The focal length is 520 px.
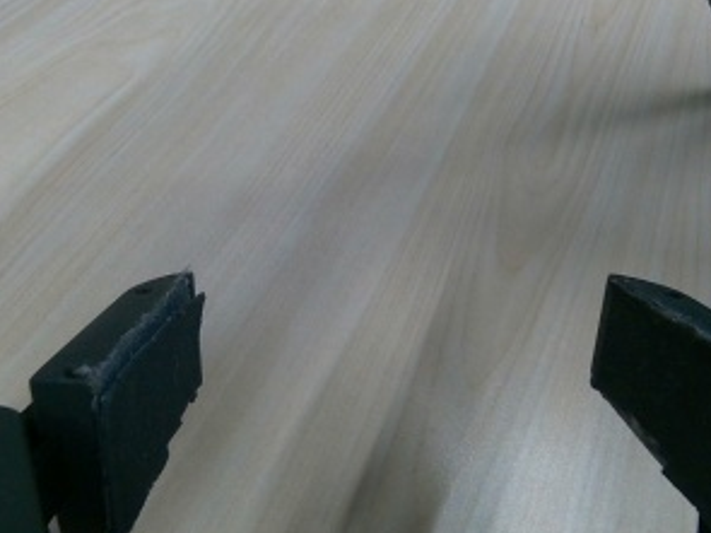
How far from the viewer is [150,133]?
18.7cm

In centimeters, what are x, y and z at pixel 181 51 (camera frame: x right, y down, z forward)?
(-7.1, -8.8, 21.2)

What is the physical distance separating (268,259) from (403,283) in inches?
1.71

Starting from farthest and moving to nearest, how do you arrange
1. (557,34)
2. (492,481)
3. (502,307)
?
1. (557,34)
2. (502,307)
3. (492,481)

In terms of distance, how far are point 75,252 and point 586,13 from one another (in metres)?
0.254

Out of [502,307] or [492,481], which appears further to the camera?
[502,307]

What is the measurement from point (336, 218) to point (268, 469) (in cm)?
8.2

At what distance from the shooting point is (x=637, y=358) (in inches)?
3.39

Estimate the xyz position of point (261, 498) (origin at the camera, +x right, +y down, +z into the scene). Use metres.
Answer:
(-0.024, 0.058, 0.130)

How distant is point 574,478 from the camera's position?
0.141 meters

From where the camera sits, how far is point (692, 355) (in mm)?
75

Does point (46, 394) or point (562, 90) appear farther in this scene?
point (562, 90)

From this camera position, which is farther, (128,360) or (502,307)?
(502,307)

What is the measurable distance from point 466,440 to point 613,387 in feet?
0.195

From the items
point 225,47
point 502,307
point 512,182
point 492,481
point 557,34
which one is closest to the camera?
point 492,481

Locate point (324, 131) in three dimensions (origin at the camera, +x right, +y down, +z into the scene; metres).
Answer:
(-0.012, -0.051, 0.197)

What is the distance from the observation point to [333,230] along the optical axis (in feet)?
0.571

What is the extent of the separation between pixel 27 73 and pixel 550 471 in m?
0.227

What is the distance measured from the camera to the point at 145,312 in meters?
0.079

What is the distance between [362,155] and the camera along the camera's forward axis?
193 mm

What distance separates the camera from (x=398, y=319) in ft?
0.524

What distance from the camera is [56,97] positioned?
0.191 m

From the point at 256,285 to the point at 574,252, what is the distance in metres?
0.109
